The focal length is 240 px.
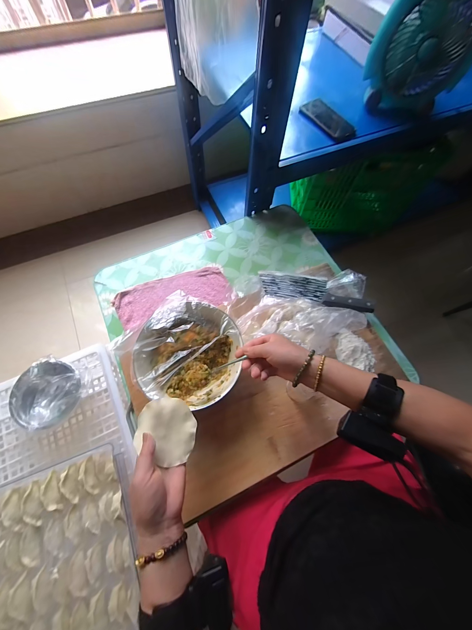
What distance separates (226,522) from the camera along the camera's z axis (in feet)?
1.505

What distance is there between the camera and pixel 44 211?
4.190 feet

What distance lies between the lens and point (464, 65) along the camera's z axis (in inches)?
23.15

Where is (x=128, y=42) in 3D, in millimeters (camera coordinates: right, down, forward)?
(-490, -1245, 1107)

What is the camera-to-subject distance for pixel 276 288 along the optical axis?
0.597 meters

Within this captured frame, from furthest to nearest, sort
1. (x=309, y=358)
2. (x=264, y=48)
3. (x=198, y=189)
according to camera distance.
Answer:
(x=198, y=189), (x=264, y=48), (x=309, y=358)

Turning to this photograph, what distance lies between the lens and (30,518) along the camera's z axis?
18.95 inches

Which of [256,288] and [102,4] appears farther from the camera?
[102,4]

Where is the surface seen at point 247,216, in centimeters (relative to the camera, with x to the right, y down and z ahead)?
(3.4, -28.6, 70.4)

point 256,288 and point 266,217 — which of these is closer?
point 256,288

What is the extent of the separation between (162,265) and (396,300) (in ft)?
3.944

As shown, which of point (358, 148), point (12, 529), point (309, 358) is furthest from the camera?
point (358, 148)

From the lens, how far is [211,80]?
1.918 feet

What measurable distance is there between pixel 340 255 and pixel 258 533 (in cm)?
126.0

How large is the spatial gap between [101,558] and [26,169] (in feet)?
5.011

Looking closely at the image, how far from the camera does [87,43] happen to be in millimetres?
1079

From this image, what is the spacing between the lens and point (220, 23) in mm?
490

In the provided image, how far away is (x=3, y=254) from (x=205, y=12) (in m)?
1.364

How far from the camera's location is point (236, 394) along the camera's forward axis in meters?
0.503

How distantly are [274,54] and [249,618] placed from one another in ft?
2.811

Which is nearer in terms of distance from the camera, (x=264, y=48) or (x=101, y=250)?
(x=264, y=48)

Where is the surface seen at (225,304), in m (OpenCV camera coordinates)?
(-0.022, -0.022, 0.539)

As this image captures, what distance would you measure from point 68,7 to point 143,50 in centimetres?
41.9
